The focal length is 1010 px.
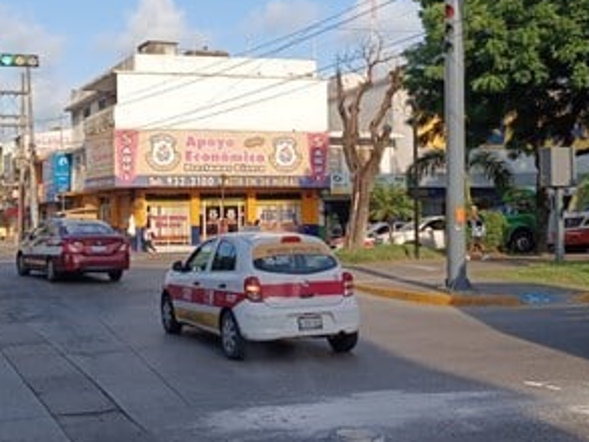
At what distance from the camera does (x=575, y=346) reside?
13413 mm

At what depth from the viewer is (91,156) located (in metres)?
53.6

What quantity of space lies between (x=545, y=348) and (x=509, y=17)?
16738 millimetres

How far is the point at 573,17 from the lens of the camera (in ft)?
92.1

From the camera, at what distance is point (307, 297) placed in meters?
12.3

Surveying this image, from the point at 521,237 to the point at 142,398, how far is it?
29.8 metres

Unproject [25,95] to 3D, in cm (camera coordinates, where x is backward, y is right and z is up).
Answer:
(-6216, -1690, 785)

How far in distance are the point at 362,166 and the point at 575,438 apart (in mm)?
27724

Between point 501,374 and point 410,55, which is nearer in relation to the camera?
point 501,374

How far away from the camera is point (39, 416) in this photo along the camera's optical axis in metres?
9.10

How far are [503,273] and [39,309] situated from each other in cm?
1144

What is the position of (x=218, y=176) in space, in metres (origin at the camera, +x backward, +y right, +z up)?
(-49.88, -3.77, 2.21)

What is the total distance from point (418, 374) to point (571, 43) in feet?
61.1

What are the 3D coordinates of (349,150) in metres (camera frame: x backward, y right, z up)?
(-34.62, 1.89, 2.42)

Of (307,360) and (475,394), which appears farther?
(307,360)

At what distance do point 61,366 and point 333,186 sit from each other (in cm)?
4346

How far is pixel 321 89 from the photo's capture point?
5571cm

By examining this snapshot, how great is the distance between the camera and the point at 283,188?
52.0 metres

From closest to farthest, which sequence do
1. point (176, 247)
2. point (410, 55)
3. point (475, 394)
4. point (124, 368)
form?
point (475, 394) < point (124, 368) < point (410, 55) < point (176, 247)

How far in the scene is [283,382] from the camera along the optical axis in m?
10.8

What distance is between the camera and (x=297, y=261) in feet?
41.2

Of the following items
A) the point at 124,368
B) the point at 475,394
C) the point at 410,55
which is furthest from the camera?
the point at 410,55

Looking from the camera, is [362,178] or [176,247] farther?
[176,247]
